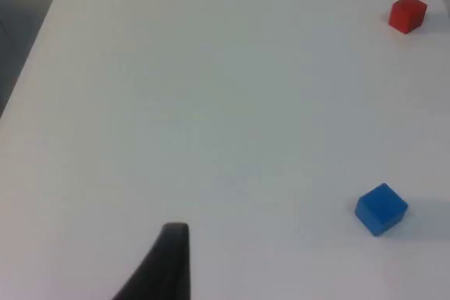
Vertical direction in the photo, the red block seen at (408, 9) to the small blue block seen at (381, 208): down.
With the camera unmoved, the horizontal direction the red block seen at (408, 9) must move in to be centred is left.
